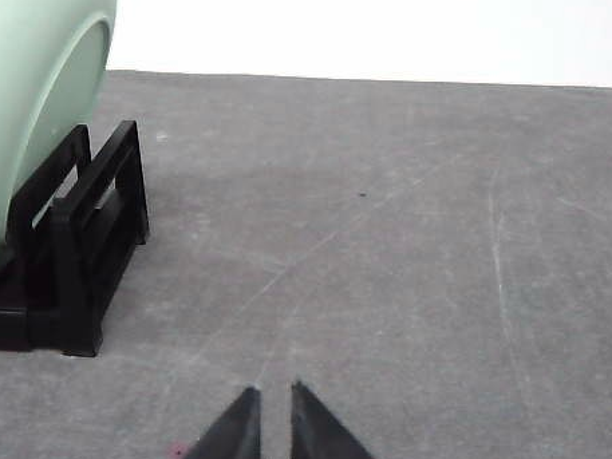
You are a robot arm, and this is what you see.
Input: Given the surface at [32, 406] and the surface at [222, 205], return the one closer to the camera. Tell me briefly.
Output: Pretty sure it's the surface at [32, 406].
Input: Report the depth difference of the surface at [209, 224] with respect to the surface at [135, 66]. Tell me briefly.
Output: Approximately -28.6 centimetres.
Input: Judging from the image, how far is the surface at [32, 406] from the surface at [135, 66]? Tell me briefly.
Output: That's roughly 51.5 centimetres.
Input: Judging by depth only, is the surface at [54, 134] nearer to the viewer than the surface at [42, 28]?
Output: no
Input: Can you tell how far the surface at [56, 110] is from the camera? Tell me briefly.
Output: It's about 28.0 centimetres away.
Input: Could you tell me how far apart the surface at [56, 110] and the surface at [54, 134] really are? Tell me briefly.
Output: Somewhere around 1.7 centimetres.
